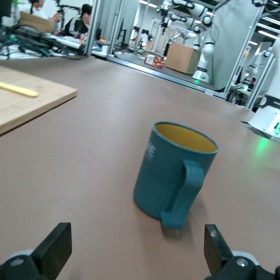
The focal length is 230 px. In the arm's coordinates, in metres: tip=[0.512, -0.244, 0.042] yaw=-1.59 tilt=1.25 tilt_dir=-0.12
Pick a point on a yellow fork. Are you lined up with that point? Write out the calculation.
Yellow fork: pixel (1, 83)
Going straight down, the gripper lands at: (122, 273)
Gap right in the image ≈ -0.291 m
Gap up in the image ≈ 0.326 m
Image right, in the arm's axes = (cos(yaw), sin(yaw)) = (cos(-1.59), sin(-1.59)) = (-0.019, -1.000)
Image up, in the arm's axes = (-sin(yaw), cos(yaw)) = (1.000, -0.019)
Move = gap right × image right + gap up × image up = -0.291 × (-0.019, -1.000) + 0.326 × (1.000, -0.019) = (0.332, 0.285) m
New position = tip + move = (0.512, -0.244) + (0.332, 0.285) = (0.844, 0.041) m
Distance to move = √(0.332² + 0.285²) = 0.438 m
Lined up (within 0.02 m)? 0.438 ≥ 0.02, so no
